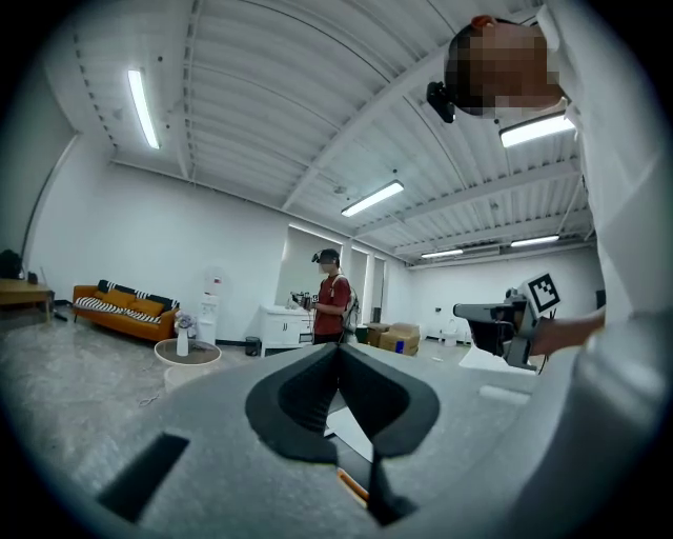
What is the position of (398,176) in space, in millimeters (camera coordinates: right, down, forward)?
(914, -1355, 2095)

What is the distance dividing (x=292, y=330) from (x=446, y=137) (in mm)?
3548

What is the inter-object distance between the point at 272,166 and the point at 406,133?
193.9 centimetres

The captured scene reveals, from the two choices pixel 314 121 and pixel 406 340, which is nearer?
pixel 314 121

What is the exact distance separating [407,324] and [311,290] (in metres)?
2.451

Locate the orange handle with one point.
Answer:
(352, 483)

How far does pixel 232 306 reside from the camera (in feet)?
8.294

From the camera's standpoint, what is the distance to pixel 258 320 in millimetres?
2755

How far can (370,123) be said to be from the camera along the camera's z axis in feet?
4.479

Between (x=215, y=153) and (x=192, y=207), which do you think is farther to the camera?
(x=192, y=207)

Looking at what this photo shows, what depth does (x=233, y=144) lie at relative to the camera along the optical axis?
1.659 m

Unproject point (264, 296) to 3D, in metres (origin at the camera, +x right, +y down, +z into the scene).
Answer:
(-1.396, 0.566, 2.889)

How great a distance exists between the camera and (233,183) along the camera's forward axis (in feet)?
8.168

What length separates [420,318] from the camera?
4847 millimetres

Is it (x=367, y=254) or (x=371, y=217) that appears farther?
(x=367, y=254)

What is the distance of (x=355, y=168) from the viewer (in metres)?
2.097

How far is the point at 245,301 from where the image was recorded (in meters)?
2.671

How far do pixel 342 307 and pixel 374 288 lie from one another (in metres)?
3.444
